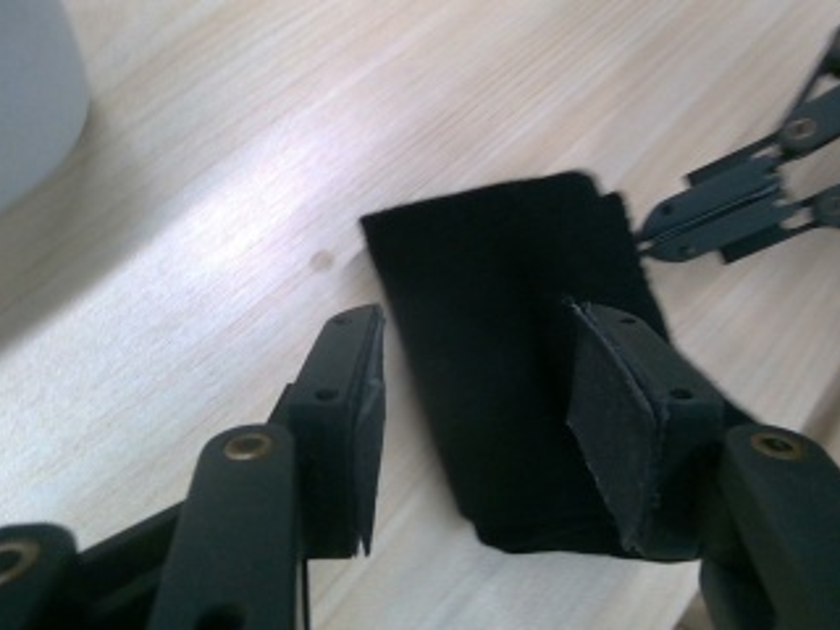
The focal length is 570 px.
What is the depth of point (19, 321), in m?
0.13
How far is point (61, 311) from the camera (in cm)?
13.7
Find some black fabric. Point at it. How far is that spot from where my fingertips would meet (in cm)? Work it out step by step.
Where the fingertips would meet: at (474, 353), depth ≈ 11.4 cm
Black fabric: at (505, 250), depth ≈ 15.3 cm
Ahead = object depth - fingertip depth = 15.3 - 11.4 = 3.9 cm
Right of the fingertips ≈ 1.2 cm
Down from the fingertips ≈ -2.5 cm
Distance = √(ahead² + right² + down²) = √(3.9² + 1.2² + (-2.5)²) = 4.8 cm
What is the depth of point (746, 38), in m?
0.23
